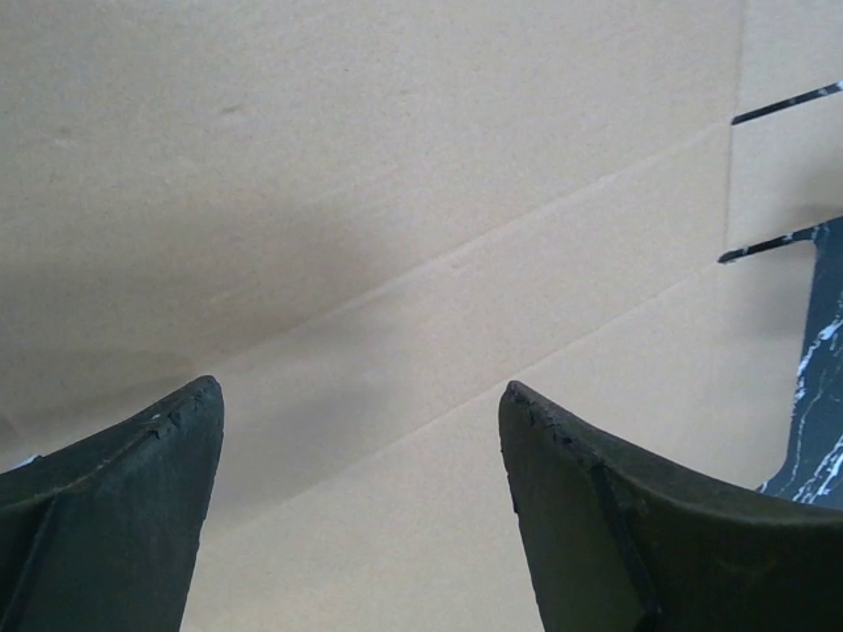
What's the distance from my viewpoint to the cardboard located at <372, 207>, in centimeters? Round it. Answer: 16
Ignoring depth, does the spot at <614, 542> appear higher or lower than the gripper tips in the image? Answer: lower
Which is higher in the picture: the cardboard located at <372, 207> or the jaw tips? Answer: the cardboard located at <372, 207>
